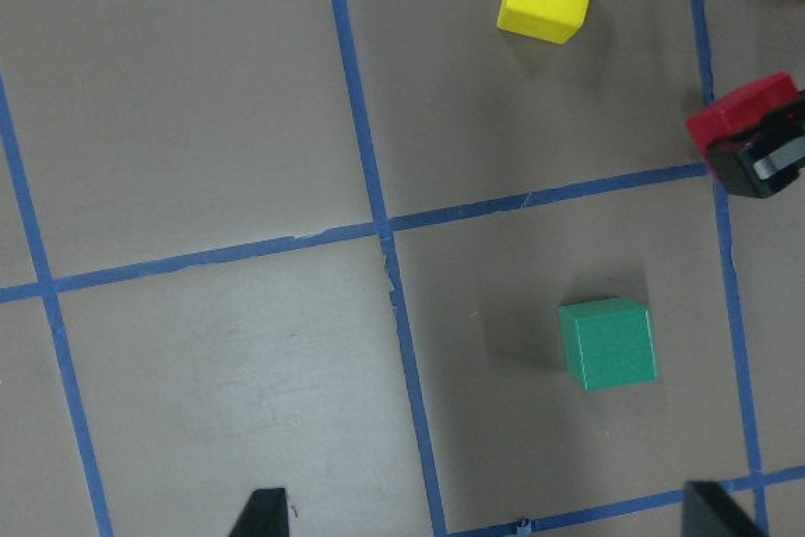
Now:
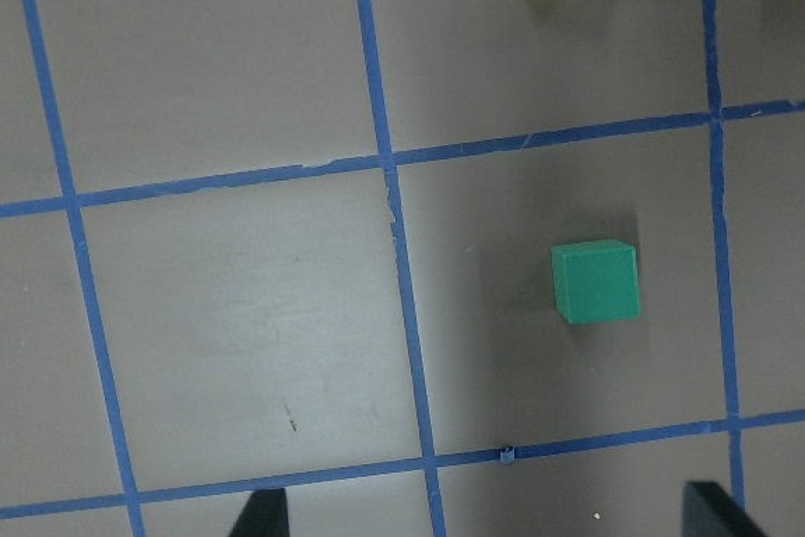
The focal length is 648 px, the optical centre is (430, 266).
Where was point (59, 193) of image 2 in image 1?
[34, 279]
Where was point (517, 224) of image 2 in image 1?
[522, 286]
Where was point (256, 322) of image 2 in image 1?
[251, 404]
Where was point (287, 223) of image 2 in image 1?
[279, 297]
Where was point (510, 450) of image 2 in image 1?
[527, 524]
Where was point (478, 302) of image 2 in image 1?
[485, 370]
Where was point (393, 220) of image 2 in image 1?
[392, 288]
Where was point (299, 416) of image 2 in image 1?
[301, 501]
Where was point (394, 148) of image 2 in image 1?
[390, 214]
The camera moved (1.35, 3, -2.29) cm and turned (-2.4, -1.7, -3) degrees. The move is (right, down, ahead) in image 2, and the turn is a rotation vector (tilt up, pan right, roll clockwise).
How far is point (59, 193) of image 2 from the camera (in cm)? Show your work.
Match in image 1: (34, 279)
Lens distortion: small
Without the rotation = (34, 279) rotated by (2.4, 1.7, 3) degrees = (60, 232)
Parallax in y = 232 - 193 = 39 px
Pixels from centre = 232 - 266 = -34 px
Depth = (focal length * move down - pixels from centre * move ahead) / parallax = (648 * 3 - (-34) * (-2.29)) / 39 = (1944 - 77.86) / 39 = 1866.14 / 39 = 47.8 cm
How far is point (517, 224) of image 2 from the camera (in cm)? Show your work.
Match in image 1: (522, 286)
Lens distortion: small
Without the rotation = (522, 286) rotated by (2.4, 1.7, 3) degrees = (541, 264)
Parallax in y = 264 - 224 = 40 px
Pixels from centre = 264 - 266 = -2 px
Depth = (focal length * move down - pixels from centre * move ahead) / parallax = (648 * 3 - (-2) * (-2.29)) / 40 = (1944 - 4.58) / 40 = 1939.42 / 40 = 48.5 cm
